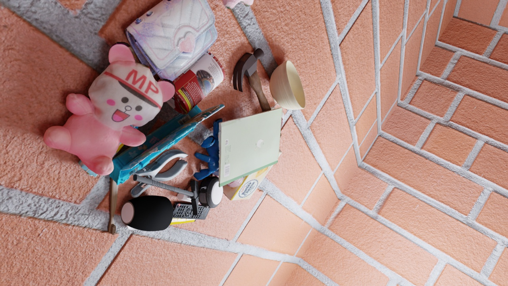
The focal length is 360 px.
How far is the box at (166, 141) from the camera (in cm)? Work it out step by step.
Opposite edges: (115, 182), (219, 104)
True span parallel to the image plane ≈ 26.7 cm
Span in the image = √((219 − 115)² + (182 − 104)²) = 130 px
Depth = focal length × true span ÷ span in the image = 360 × 26.7 ÷ 130 = 73.9 cm
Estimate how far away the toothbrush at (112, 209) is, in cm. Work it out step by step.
Opposite edges: (114, 181), (112, 234)
True span parallel to the image plane ≈ 11.8 cm
Span in the image = √((114 − 112)² + (234 − 181)²) = 53 px
Depth = focal length × true span ÷ span in the image = 360 × 11.8 ÷ 53 = 80.2 cm
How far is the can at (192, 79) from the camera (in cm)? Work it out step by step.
Opposite edges: (170, 105), (219, 61)
True span parallel to the image plane ≈ 13.7 cm
Span in the image = √((219 − 170)² + (105 − 61)²) = 66 px
Depth = focal length × true span ÷ span in the image = 360 × 13.7 ÷ 66 = 74.7 cm
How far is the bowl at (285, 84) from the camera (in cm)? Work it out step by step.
Opposite edges: (285, 61), (300, 109)
True span parallel to the image plane ≈ 15.2 cm
Span in the image = √((300 − 285)² + (109 − 61)²) = 50 px
Depth = focal length × true span ÷ span in the image = 360 × 15.2 ÷ 50 = 109.4 cm
